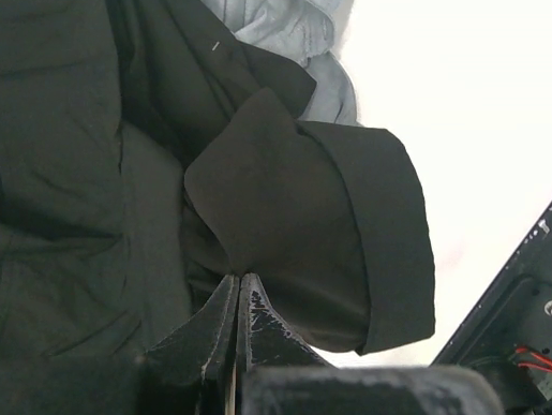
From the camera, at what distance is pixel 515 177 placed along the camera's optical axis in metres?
0.318

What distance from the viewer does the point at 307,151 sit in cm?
20.1

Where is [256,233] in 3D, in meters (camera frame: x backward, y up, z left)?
(-0.177, -0.011, 0.008)

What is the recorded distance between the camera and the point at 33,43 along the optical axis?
9.43 inches

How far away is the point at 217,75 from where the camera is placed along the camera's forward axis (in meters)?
0.264

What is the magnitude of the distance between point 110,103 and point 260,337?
19.9cm

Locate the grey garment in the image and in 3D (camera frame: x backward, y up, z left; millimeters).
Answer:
[281,6], at (-276, 132, -3)

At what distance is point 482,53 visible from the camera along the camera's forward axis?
11.57 inches

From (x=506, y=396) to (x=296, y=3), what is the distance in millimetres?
322

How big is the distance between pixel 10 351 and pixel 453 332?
1.106 feet

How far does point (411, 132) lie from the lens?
0.312m

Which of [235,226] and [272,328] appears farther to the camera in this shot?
[235,226]

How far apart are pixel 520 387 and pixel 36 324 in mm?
356

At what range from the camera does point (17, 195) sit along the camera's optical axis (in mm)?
250

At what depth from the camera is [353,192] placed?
0.653 feet

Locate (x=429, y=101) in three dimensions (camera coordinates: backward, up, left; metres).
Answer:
(-0.305, 0.077, -0.111)

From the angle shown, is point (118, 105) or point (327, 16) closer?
point (118, 105)

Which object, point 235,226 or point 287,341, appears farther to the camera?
point 235,226
